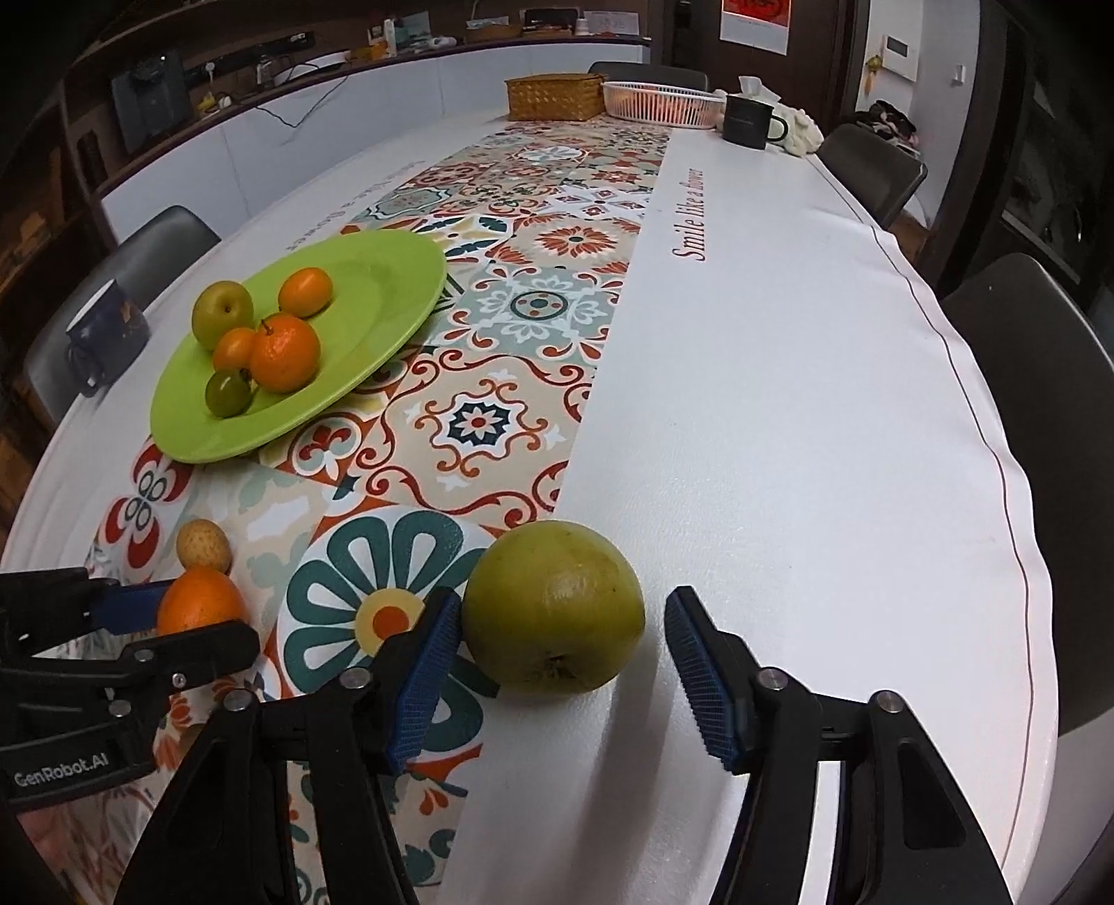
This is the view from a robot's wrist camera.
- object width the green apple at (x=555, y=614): 4.7 centimeters
